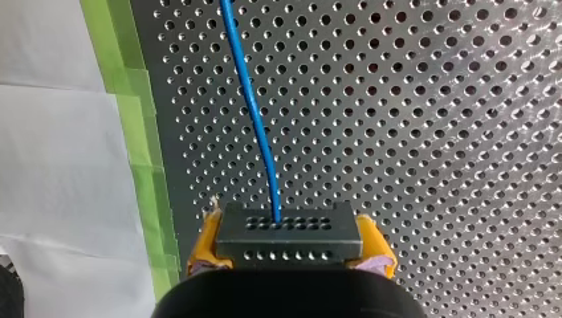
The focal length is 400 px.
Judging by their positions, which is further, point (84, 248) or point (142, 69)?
point (84, 248)

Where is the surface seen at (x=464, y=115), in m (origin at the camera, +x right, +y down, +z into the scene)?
(0.158, -0.047, 0.349)

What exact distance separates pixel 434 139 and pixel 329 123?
9.6 centimetres

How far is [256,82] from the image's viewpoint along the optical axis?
1.214 feet

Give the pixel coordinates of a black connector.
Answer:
[289, 229]

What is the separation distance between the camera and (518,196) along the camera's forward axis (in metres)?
0.375

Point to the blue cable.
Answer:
(256, 111)

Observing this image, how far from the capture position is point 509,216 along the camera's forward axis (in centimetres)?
38.5

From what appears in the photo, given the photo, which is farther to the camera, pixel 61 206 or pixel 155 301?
pixel 155 301

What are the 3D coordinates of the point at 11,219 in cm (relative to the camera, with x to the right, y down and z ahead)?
(-38.3, 6.9, 56.4)

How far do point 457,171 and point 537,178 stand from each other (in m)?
0.067

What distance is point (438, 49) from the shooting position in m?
0.326

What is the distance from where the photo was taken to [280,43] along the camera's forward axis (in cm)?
35.2

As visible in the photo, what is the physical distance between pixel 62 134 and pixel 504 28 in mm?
448

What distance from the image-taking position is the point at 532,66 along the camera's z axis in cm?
31.9

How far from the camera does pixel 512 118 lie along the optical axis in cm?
34.1

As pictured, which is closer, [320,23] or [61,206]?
[320,23]

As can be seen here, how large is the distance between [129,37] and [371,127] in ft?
0.791

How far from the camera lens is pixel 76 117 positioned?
1.427 ft
